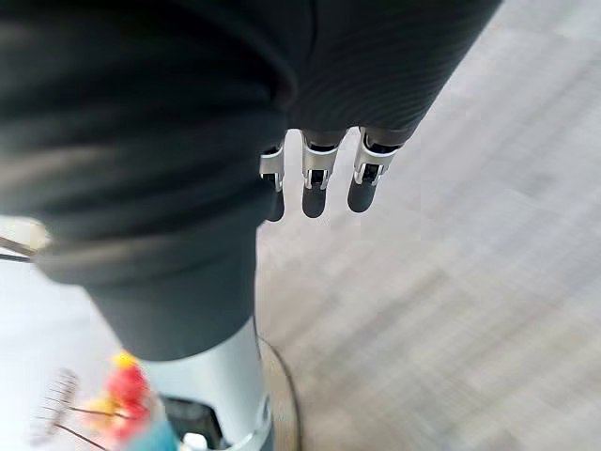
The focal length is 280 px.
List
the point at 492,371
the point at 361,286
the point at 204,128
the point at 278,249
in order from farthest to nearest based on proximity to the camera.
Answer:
the point at 278,249 > the point at 361,286 > the point at 492,371 > the point at 204,128

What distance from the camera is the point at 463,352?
515 mm

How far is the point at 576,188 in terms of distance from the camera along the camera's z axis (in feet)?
1.605

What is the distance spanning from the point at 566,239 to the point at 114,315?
64.2 cm

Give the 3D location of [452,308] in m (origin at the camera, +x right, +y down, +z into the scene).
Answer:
(0.309, 0.139, 0.557)

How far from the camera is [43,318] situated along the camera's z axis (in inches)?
41.10

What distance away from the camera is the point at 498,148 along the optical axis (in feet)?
2.024

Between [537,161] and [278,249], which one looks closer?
[537,161]

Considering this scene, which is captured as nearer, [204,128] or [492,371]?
[204,128]

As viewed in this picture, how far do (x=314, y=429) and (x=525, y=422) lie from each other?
1.356 feet

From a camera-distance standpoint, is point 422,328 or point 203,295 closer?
point 203,295

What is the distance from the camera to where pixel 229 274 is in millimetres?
63

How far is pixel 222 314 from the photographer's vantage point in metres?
0.065

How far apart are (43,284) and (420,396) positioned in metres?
1.395

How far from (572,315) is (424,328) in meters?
0.227

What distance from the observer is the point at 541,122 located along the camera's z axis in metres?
0.574

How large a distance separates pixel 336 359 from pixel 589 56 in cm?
83.3

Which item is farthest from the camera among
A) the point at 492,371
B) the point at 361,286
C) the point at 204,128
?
the point at 361,286

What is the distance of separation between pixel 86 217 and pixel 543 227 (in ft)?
2.157

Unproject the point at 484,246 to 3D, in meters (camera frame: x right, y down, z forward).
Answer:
(0.373, 0.019, 0.560)

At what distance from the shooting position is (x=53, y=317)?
1.070 meters

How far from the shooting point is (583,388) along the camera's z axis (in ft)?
1.283

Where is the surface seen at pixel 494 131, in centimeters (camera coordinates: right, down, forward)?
(45.0, -23.7, 63.9)
